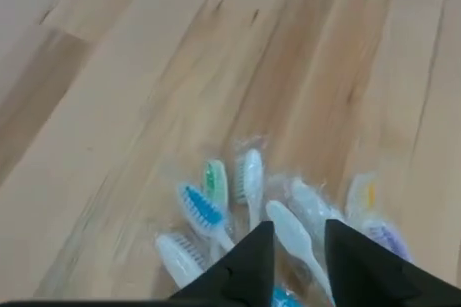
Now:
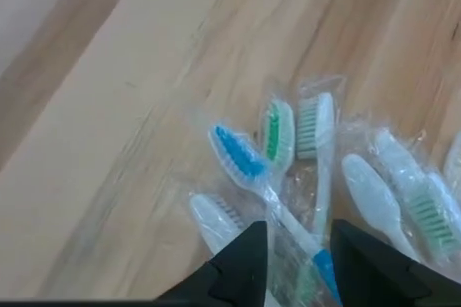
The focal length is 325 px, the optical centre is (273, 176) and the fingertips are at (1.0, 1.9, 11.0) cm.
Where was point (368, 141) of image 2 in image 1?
[285, 189]
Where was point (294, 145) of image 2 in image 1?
[228, 194]
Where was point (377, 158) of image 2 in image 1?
[293, 202]
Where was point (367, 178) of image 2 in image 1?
[286, 218]
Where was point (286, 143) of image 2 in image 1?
[222, 193]
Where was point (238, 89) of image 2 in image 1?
[183, 149]
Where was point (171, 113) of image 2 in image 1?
[127, 172]
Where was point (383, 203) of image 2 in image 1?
[299, 236]
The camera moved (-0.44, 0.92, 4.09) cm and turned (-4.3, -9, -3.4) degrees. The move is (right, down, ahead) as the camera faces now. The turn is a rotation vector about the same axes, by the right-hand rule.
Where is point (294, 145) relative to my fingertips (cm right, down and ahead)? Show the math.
In image 1: (228, 194)
Lens distortion: small
Without the rotation = (228, 194) rotated by (4.3, 9, 3.4) degrees = (279, 168)
Shift in y = 168 − 145 = 23 px
Pixels from centre = 168 − 176 = -8 px
Depth = (focal length × move down − pixels from centre × move ahead) ÷ shift = (325 × 0.92 − (-8) × 4.09) ÷ 23 = (299 − (-32.72)) ÷ 23 = 331.72 ÷ 23 = 14.4 cm
Right of the camera = (x − centre x) × depth ÷ focal length = (294 − 273) × 14.4 ÷ 325 = 0.9 cm
Down from the camera = (y − centre y) × depth ÷ focal length = (145 − 176) × 14.4 ÷ 325 = -1.4 cm
Offset = (right, down, depth) − fingertips = (0.9, -1.4, 14.4) − (1.0, 1.9, 11.0) = (-0.1, -3.3, 3.4) cm
Would closing now pinch that exact spot? no
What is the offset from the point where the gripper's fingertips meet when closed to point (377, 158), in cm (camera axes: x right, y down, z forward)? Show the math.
In image 1: (293, 202)
Lens distortion: small
Without the rotation = (293, 202) rotated by (4.3, 9, 3.4) degrees = (344, 181)
Shift in x = 344 − 377 = -33 px
Pixels from centre = 344 − 273 = 71 px
Depth = (focal length × move right − pixels from centre × move ahead) ÷ shift = (325 × (-0.44) − 71 × 4.09) ÷ (-33) = (-143 − 290.39) ÷ (-33) = -433.39 ÷ (-33) = 13.1 cm
Right of the camera = (x − centre x) × depth ÷ focal length = (377 − 273) × 13.1 ÷ 325 = 4.2 cm
Down from the camera = (y − centre y) × depth ÷ focal length = (158 − 176) × 13.1 ÷ 325 = -0.7 cm
Offset = (right, down, depth) − fingertips = (4.2, -0.7, 13.1) − (1.0, 1.9, 11.0) = (3.2, -2.6, 2.1) cm
Would closing now pinch that exact spot? no
